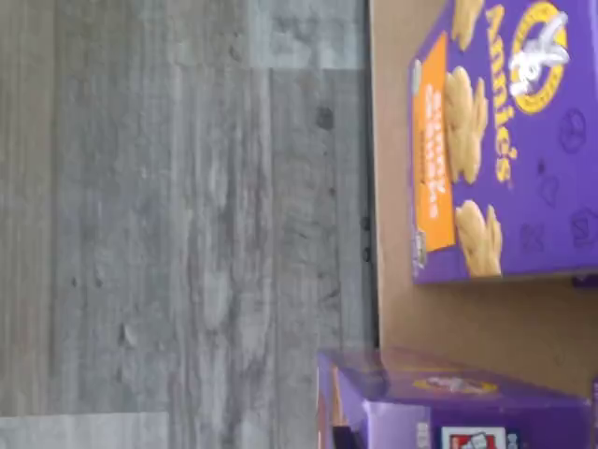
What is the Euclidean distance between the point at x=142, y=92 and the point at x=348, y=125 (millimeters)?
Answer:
154
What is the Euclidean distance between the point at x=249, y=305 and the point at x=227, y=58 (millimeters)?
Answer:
184
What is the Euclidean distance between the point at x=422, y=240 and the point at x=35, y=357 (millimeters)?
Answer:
273
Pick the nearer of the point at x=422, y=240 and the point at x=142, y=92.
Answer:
point at x=422, y=240
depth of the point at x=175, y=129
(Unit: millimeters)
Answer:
414
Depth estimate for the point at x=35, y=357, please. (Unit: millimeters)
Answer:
388
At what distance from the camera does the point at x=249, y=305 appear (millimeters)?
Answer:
404
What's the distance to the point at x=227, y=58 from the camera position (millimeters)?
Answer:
423
